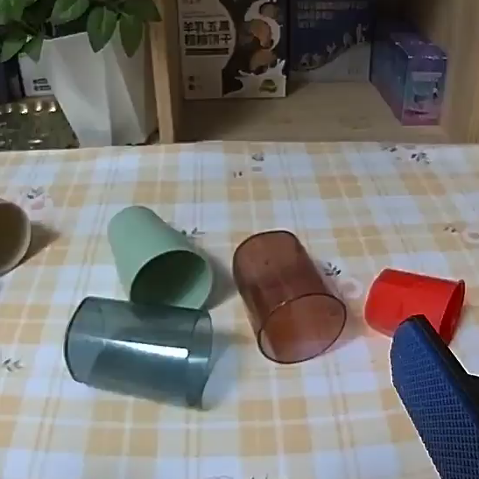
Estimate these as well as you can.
**Question:** Would 'it's to the right of the brown cup located at <293, 312>' be a correct hint for locating the green cup located at <148, 236> in this photo?
**Answer:** No.

**Question:** To slide the brown cup located at <293, 312> horizontally in the image until it touches the green cup located at <148, 236>, which way does the brown cup located at <293, 312> move, left or right?
**Answer:** Left.

